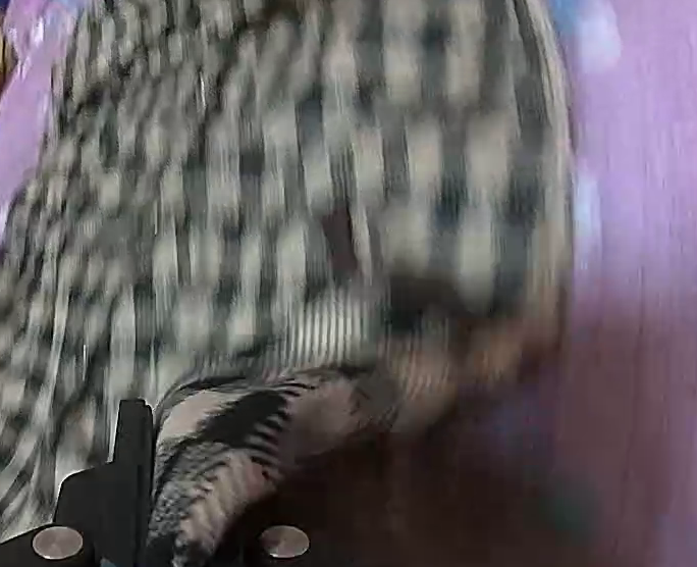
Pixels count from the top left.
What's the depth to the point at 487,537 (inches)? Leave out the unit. 6.4
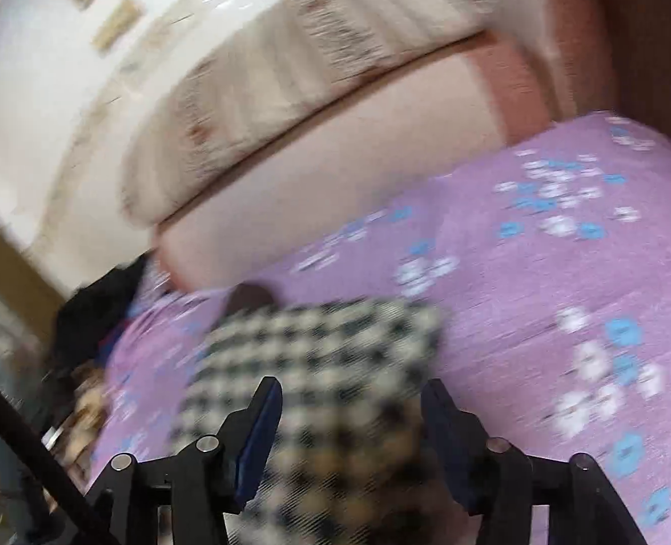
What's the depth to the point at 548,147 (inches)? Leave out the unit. 11.1
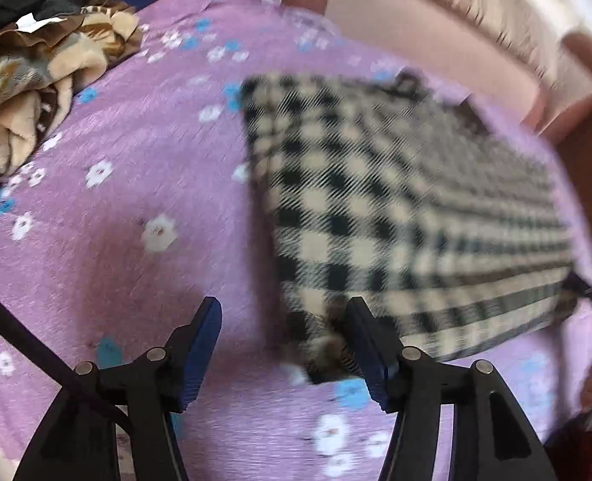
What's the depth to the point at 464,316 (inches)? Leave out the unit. 5.6
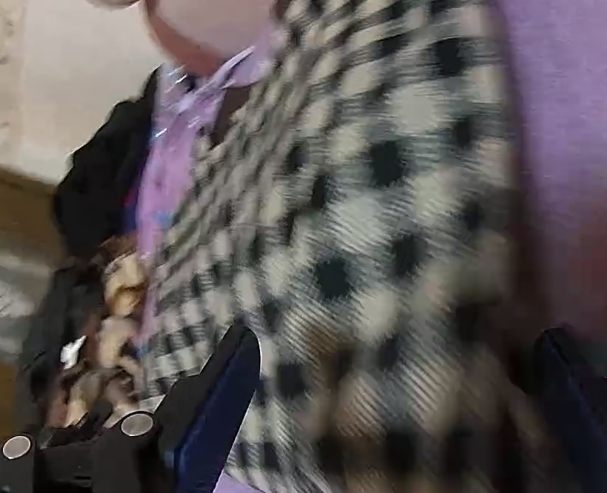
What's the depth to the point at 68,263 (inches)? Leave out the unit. 31.7
